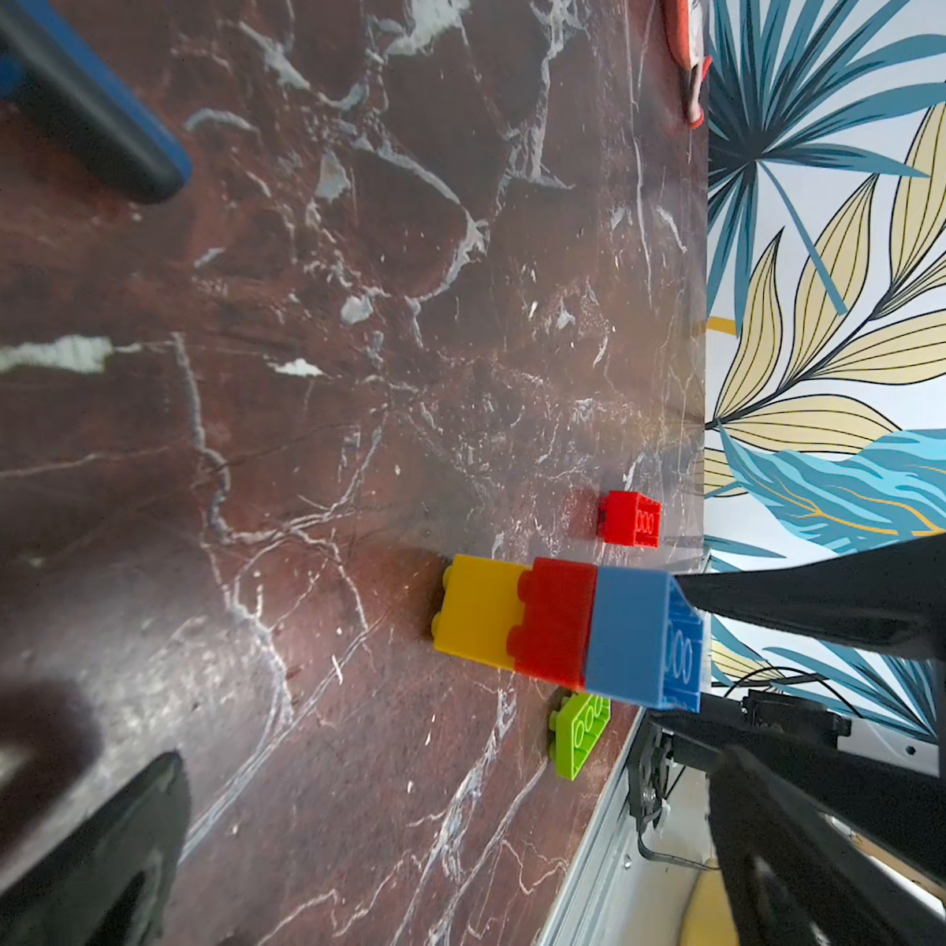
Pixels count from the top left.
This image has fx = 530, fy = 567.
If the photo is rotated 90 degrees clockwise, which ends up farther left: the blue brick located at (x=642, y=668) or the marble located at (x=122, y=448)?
the blue brick
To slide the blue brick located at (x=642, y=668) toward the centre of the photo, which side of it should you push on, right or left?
right
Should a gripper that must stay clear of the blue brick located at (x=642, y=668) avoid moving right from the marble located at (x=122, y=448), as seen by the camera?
yes
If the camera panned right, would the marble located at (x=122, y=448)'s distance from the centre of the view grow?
yes
